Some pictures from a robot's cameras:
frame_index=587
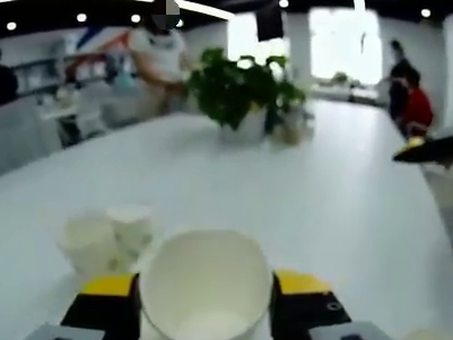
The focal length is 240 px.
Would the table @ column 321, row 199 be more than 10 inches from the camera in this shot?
Yes.
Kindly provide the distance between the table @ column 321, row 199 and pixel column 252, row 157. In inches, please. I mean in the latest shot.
As the crow flies, the table @ column 321, row 199 to pixel column 252, row 157 is 10.0 inches.
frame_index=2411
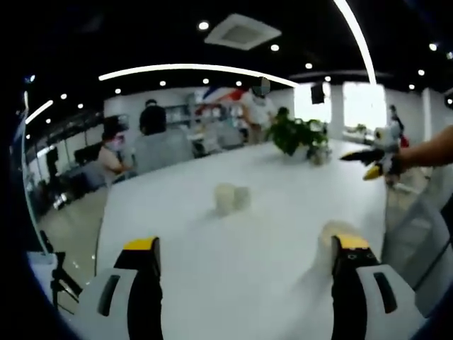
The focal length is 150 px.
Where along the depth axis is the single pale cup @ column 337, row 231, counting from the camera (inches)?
Along the camera's viewing axis, the single pale cup @ column 337, row 231 is 8.5 inches out.
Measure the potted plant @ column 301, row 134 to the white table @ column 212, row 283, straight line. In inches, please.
The distance of the potted plant @ column 301, row 134 from the white table @ column 212, row 283 is about 32.1 inches.
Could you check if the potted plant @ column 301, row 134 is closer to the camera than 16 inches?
No.
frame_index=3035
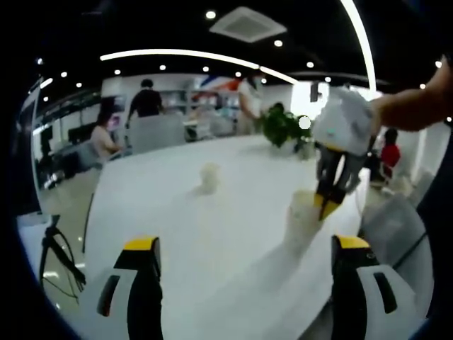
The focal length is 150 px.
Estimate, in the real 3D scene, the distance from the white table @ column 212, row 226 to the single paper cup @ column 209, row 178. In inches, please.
The distance of the white table @ column 212, row 226 from the single paper cup @ column 209, row 178 is about 6.7 inches.
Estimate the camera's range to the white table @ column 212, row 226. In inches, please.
By my estimate, the white table @ column 212, row 226 is 13.8 inches from the camera.
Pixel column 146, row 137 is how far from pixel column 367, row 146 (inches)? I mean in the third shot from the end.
As the crow flies, pixel column 367, row 146 to pixel column 146, row 137 is 32.4 inches.
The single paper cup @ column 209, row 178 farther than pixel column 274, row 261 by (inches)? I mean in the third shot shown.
Compared with pixel column 274, row 261, the single paper cup @ column 209, row 178 is farther from the lens by 8.2 inches.
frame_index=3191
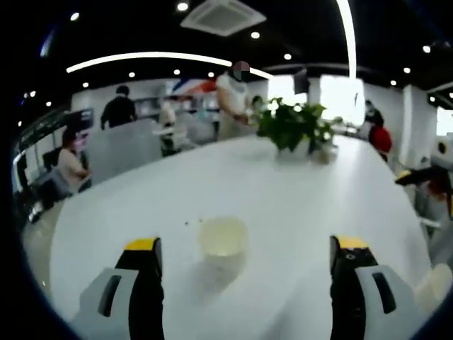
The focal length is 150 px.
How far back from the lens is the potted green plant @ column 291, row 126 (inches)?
The potted green plant @ column 291, row 126 appears at a camera distance of 23.2 inches.
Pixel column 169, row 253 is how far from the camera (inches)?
From the lens, pixel column 169, row 253 is about 9.3 inches away.
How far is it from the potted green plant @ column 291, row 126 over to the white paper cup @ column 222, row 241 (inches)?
A string stretched from the potted green plant @ column 291, row 126 to the white paper cup @ column 222, row 241 would measure 21.7 inches.
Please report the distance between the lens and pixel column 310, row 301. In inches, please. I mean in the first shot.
The estimated depth of pixel column 310, row 301 from the camera is 3.0 inches.
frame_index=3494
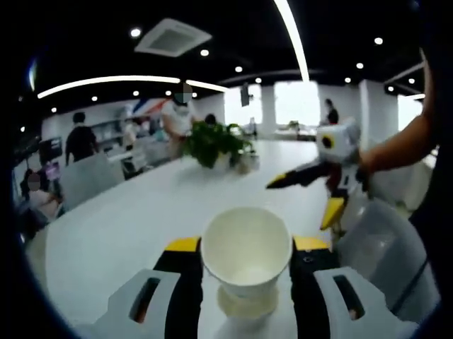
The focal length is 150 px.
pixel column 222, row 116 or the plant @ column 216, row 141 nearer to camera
Comparing how far pixel column 222, row 116 and the plant @ column 216, row 141 are from the camera, the nearer is the plant @ column 216, row 141.
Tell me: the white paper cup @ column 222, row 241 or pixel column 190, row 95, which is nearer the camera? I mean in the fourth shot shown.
Of the white paper cup @ column 222, row 241 and pixel column 190, row 95, the camera is closer to the white paper cup @ column 222, row 241.
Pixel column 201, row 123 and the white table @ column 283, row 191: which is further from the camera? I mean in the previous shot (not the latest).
Given pixel column 201, row 123 and the white table @ column 283, row 191, the farther one from the lens is pixel column 201, row 123.
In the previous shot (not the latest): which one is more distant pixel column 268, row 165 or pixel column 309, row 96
Depth comparison of pixel column 268, row 165 and pixel column 309, row 96: the farther is pixel column 309, row 96.
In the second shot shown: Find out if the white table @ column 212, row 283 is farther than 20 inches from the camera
No.
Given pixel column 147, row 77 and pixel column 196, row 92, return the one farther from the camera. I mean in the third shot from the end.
Checking pixel column 147, row 77 against pixel column 196, row 92, the farther from the camera turns out to be pixel column 196, row 92.
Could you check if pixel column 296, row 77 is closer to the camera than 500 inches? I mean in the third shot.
Yes.
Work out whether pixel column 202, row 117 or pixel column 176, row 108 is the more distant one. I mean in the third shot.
Out of pixel column 202, row 117 and pixel column 176, row 108, the one further from the camera is pixel column 176, row 108.
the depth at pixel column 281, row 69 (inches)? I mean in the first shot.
The distance between the camera and pixel column 281, row 69 comes out to 27.0 inches.
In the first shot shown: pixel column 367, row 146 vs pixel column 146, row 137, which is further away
As for pixel column 367, row 146 and pixel column 146, row 137, the farther away is pixel column 146, row 137.
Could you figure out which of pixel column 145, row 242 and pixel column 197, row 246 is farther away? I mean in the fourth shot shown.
Of pixel column 145, row 242 and pixel column 197, row 246, the more distant from the viewpoint is pixel column 197, row 246.
